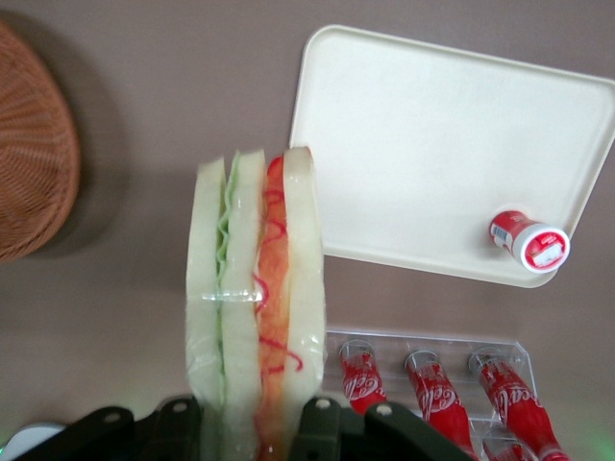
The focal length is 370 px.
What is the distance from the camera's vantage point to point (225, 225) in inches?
5.54

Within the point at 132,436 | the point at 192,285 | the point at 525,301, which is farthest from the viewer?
the point at 525,301

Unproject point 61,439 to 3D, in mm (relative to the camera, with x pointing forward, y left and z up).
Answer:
(96, 64, -53)

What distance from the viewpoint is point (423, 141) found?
44.9 centimetres

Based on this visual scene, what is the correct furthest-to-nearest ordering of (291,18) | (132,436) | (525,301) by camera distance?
1. (525,301)
2. (291,18)
3. (132,436)

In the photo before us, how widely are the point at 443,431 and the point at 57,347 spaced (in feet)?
1.800

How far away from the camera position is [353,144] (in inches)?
17.76

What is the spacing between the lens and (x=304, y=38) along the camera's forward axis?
1.369 ft

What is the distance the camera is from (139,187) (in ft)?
1.553

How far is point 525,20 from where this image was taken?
1.337 feet

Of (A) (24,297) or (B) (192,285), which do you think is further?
(A) (24,297)

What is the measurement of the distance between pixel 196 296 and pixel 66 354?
560 mm

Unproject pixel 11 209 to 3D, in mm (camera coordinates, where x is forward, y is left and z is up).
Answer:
(466, 376, 32)

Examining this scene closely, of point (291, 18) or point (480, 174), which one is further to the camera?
point (480, 174)

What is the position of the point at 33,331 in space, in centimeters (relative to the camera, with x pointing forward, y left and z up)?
(54.4, 40.7, -14.2)

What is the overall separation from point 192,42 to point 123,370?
0.473m

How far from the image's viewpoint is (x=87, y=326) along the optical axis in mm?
540

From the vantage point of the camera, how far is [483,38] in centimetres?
41.4

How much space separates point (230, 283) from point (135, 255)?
431mm

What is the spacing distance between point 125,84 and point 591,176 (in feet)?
1.889

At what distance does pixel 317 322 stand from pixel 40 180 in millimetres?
477

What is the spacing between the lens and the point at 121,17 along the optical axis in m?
0.412

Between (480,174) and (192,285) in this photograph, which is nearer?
(192,285)
